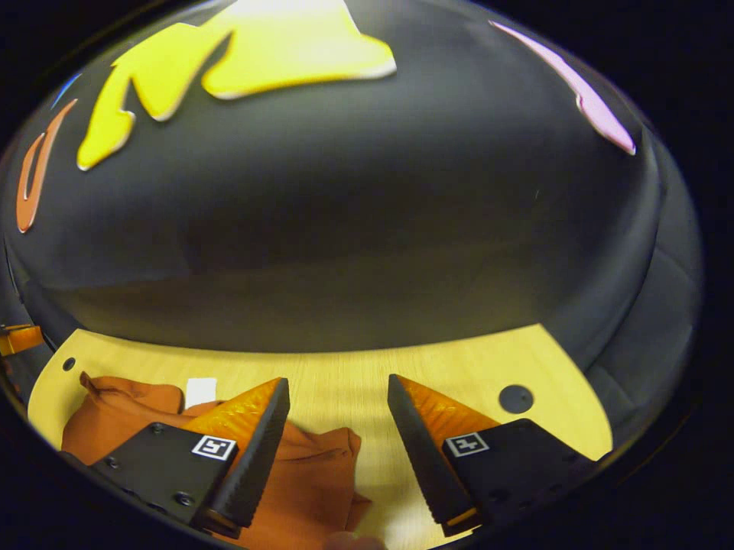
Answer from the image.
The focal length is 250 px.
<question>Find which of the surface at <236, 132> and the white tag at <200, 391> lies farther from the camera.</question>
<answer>white tag at <200, 391></answer>
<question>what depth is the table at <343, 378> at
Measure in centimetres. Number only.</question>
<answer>29.8</answer>
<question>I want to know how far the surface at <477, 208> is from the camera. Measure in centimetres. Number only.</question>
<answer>20.8</answer>
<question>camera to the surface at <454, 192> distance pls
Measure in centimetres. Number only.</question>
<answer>19.6</answer>
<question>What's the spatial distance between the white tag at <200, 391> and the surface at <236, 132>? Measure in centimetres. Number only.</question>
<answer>36.5</answer>
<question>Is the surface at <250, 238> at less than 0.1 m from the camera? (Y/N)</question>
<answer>N.</answer>
